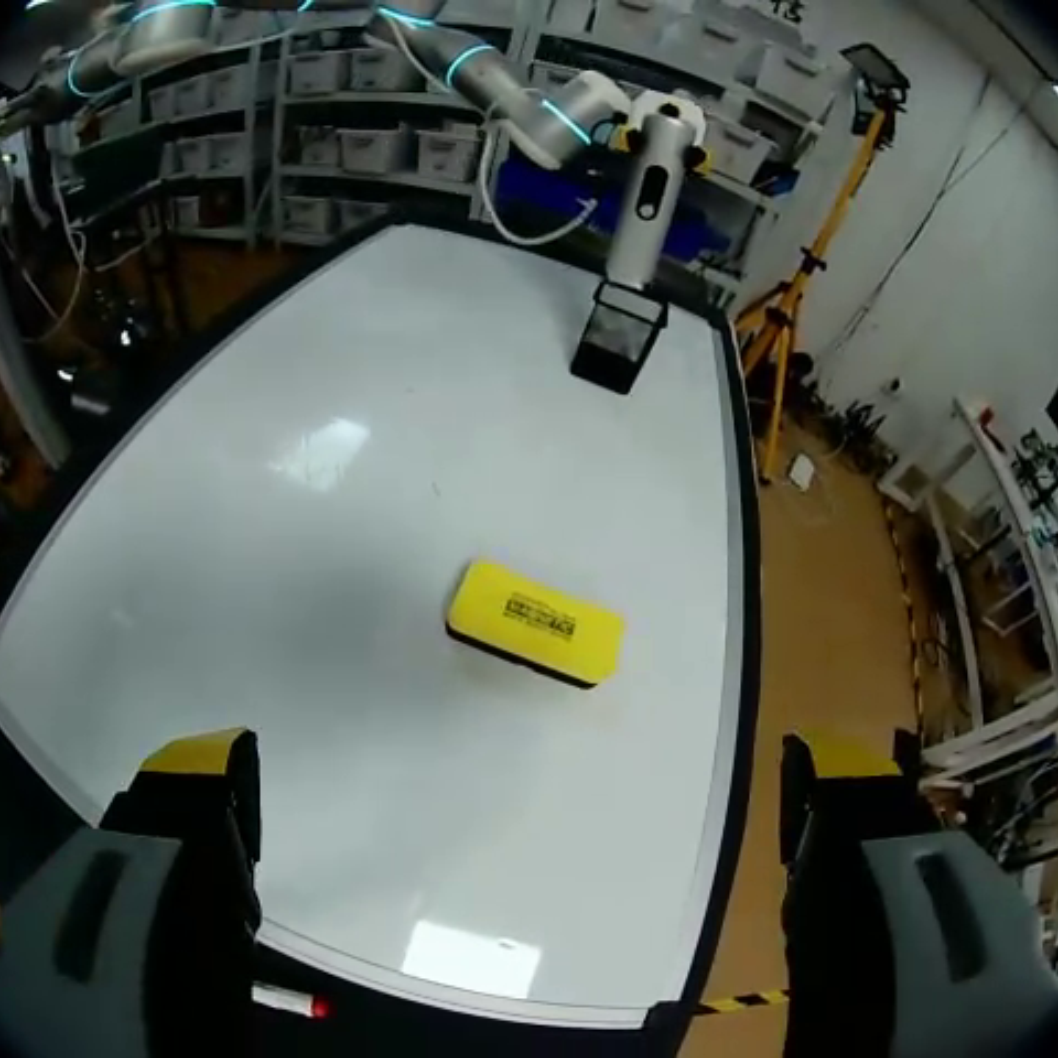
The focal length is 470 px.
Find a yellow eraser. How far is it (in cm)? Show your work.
Position in the image: (505, 616)
Endpoints: (457, 594), (615, 656)
Size in pixels = sqrt((615 - 457)**2 + (656 - 594)**2) = 170 px
True size ~ 10.9 cm
Depth = focal length * true size / size in pixels = 470 * 10.9 / 170 = 30.1 cm
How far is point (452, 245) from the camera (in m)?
0.640
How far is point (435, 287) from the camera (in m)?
0.545
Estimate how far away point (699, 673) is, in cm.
32.1
